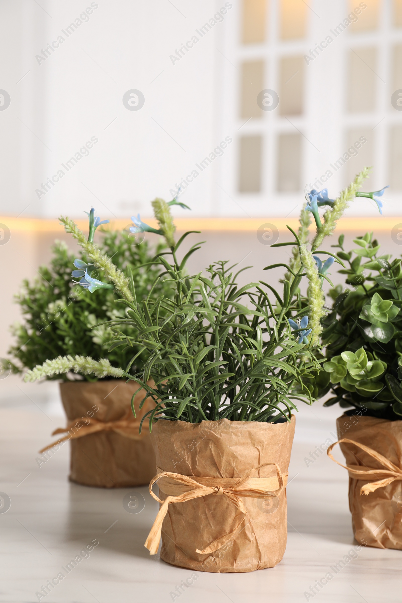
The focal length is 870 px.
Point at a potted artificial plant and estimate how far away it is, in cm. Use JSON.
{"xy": [224, 394], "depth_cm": 59.4}
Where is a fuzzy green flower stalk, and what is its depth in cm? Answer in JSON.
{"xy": [313, 294], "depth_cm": 54.3}
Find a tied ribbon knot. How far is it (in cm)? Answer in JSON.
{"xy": [214, 488], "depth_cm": 53.9}
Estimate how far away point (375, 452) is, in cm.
59.0
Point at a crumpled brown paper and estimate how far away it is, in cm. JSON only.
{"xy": [220, 510], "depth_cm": 54.2}
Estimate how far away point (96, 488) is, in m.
0.74
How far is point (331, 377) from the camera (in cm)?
59.6
